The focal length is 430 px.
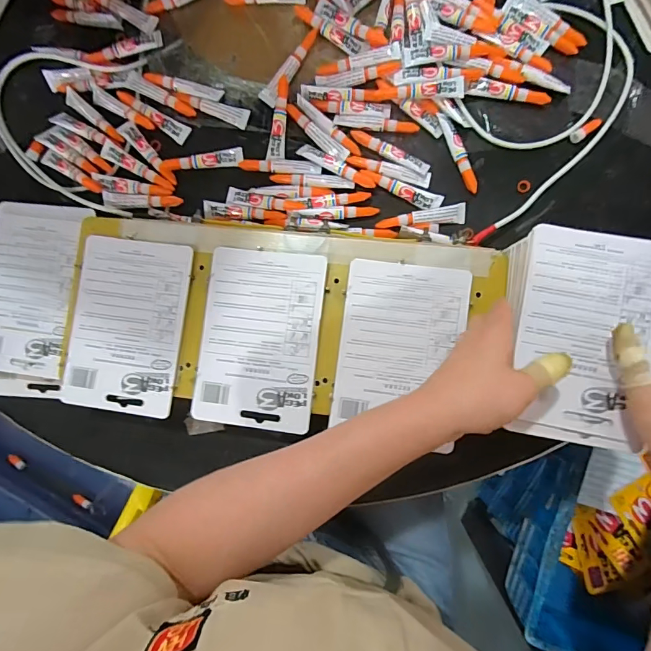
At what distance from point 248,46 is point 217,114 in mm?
84

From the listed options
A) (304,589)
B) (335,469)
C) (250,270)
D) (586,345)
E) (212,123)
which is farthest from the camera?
(212,123)

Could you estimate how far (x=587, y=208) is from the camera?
0.424 m

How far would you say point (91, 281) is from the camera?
42.1 centimetres

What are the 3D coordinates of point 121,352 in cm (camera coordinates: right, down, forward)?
(-19.9, 2.6, 41.4)

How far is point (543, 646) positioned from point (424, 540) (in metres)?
0.252

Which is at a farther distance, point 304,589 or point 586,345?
point 586,345

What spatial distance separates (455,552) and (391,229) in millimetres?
1018

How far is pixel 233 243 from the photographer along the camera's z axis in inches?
16.36

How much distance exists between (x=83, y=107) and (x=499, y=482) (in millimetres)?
1076

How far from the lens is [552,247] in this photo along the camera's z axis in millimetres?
357

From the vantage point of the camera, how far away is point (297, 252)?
0.405 meters

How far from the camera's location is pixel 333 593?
0.236 m

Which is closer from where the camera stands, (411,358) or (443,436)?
(443,436)

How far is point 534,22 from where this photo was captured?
433 millimetres

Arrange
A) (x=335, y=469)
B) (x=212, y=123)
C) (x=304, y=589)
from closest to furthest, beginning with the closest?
(x=304, y=589) < (x=335, y=469) < (x=212, y=123)

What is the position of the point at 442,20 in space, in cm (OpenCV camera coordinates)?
(12.0, -31.3, 43.7)

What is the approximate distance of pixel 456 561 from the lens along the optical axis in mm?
1117

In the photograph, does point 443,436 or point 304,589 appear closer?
point 304,589

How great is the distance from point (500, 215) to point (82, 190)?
1.452 ft

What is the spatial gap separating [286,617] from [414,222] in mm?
347

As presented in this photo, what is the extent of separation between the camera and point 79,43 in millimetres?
490

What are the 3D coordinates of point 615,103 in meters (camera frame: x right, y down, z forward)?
(0.291, -0.223, 0.427)
